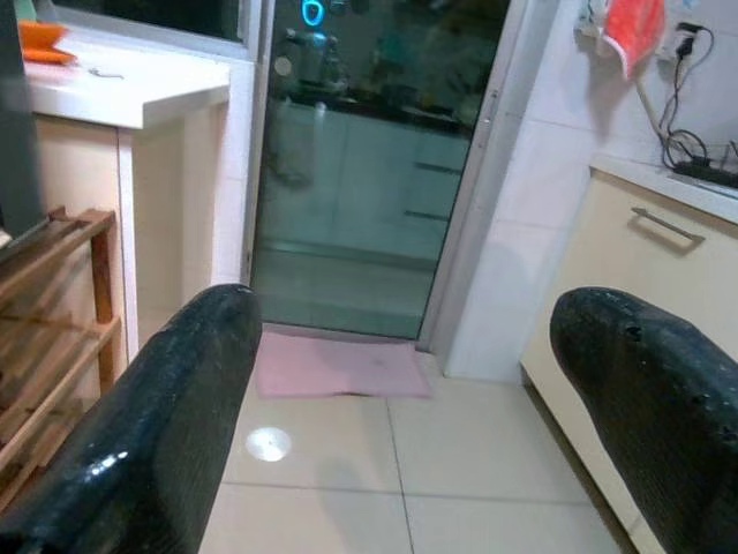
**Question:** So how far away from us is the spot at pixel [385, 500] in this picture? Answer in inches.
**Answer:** Estimated at 40.2 in.

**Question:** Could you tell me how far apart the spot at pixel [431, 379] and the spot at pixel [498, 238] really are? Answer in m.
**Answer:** I'd say 0.508 m.

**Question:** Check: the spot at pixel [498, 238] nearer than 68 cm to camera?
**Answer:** No

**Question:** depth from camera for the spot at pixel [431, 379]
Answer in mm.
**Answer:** 1481 mm.

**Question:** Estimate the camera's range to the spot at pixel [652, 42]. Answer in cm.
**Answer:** The spot at pixel [652, 42] sits about 100.1 cm away.

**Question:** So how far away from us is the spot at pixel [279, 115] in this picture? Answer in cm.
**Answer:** Around 125.9 cm.

